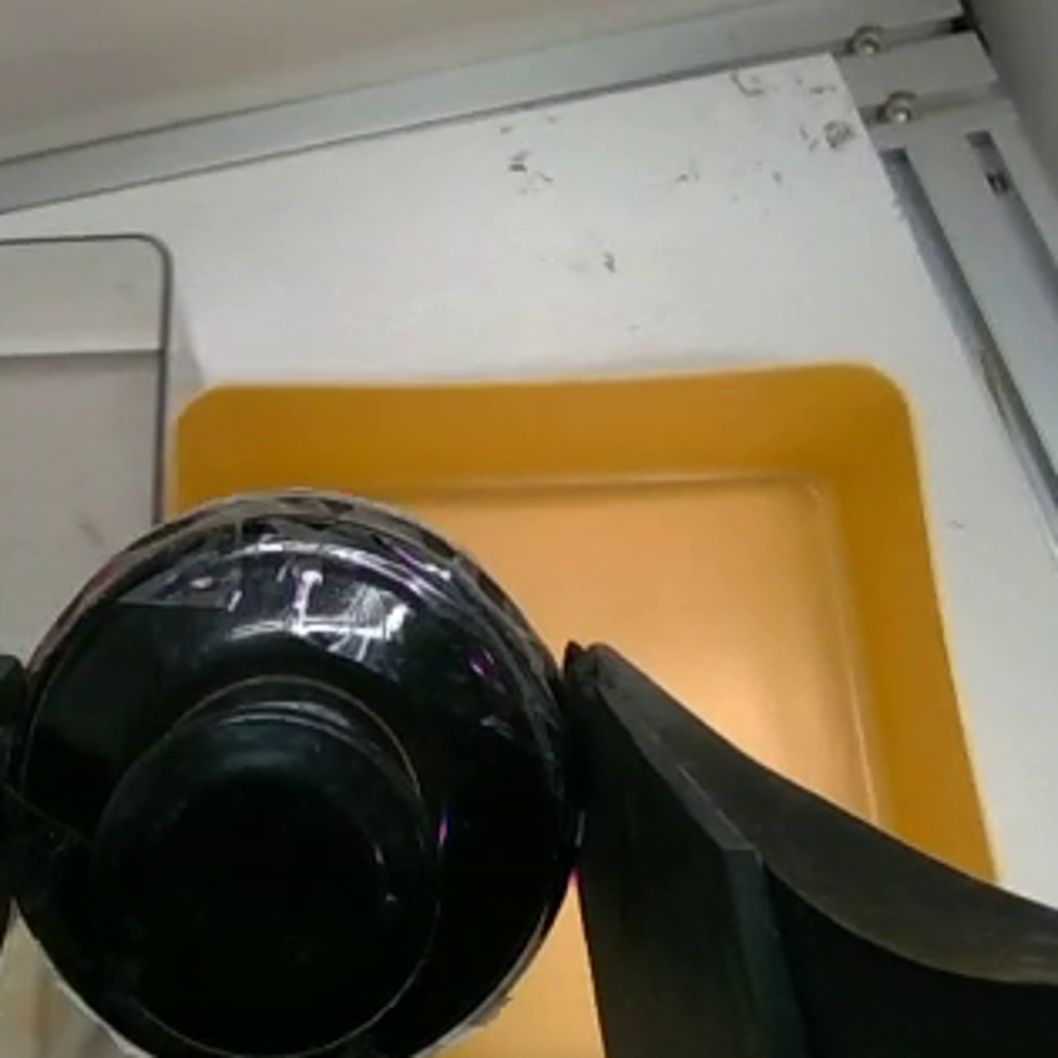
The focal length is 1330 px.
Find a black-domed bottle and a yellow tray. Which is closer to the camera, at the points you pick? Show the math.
Black-domed bottle: pixel (290, 801), depth ≈ 11.3 cm
Yellow tray: pixel (723, 529), depth ≈ 37.2 cm
Depths: 11.3 < 37.2
Closer: black-domed bottle
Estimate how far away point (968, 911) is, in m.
0.075
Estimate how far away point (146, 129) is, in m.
0.441
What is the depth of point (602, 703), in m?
0.127
